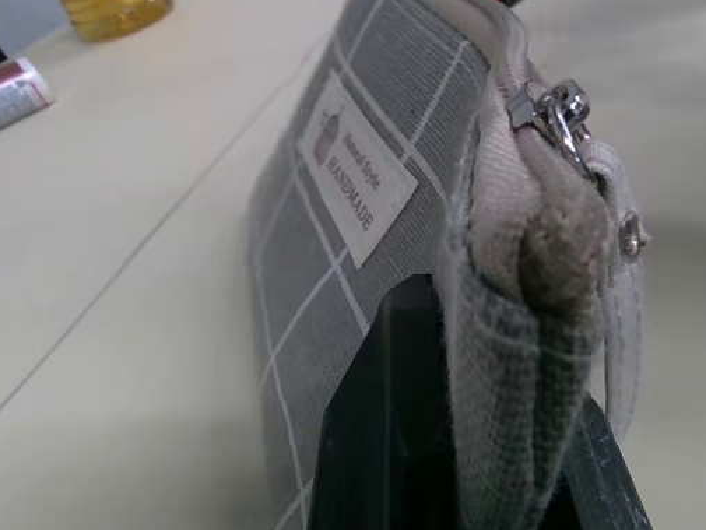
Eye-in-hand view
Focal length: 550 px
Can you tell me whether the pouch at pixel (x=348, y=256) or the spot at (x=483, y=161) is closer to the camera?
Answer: the spot at (x=483, y=161)
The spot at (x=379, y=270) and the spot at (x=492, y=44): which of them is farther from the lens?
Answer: the spot at (x=379, y=270)
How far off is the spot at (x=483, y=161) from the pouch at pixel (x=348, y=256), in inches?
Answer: 2.7 in
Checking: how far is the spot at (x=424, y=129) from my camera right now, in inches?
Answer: 4.6 in
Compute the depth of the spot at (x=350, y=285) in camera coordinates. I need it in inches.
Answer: 5.2 in
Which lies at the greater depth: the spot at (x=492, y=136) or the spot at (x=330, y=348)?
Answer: the spot at (x=330, y=348)
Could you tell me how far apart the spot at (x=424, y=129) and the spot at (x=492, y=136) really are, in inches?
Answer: 1.8 in
